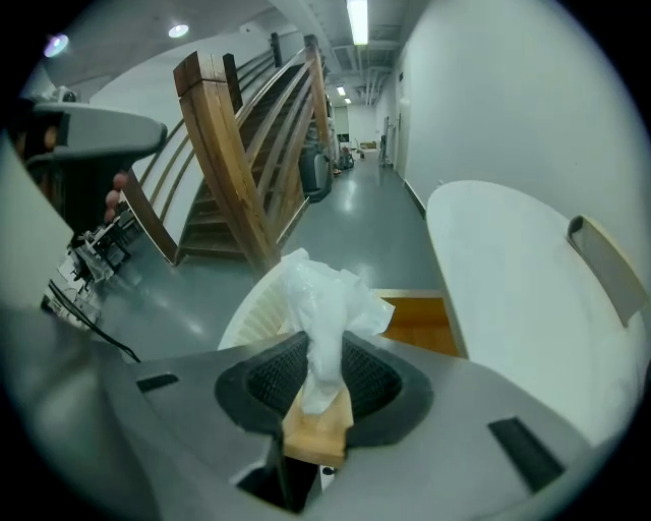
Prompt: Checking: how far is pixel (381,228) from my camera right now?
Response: Pixel (381,228) sits about 139.3 cm away.

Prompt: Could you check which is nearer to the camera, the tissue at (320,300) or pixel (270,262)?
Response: Looks like the tissue at (320,300).

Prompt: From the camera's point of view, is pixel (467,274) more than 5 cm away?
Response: Yes.

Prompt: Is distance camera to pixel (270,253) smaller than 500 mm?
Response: No.

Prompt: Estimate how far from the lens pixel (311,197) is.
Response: Pixel (311,197) sits about 185.1 cm away.

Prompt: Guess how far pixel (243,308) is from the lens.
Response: Estimated at 15.0 cm.

